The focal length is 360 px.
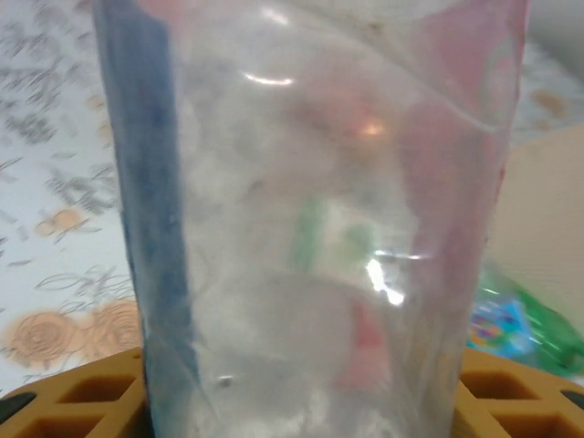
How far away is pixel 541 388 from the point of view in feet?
0.207

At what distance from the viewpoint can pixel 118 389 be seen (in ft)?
0.232

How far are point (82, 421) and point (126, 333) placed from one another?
0.178m

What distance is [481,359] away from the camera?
0.244 feet

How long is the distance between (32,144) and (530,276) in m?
0.447

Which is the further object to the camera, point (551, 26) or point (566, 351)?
point (551, 26)

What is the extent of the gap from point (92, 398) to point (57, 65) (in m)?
0.222

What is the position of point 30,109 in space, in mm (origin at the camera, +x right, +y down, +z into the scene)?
(-152, -65, 210)

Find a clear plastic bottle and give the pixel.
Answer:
[301, 228]

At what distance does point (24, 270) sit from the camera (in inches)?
7.86

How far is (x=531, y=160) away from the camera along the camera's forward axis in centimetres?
38.5

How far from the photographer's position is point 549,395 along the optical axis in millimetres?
61

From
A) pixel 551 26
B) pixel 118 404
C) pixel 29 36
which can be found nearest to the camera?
pixel 118 404

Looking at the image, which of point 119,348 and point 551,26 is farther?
point 551,26

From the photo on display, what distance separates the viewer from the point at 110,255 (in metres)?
0.221

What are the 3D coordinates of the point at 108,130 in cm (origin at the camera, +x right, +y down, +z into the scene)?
(-11.5, -5.7, 22.9)

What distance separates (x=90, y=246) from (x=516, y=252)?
1.282 ft

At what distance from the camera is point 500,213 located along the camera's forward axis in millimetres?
393
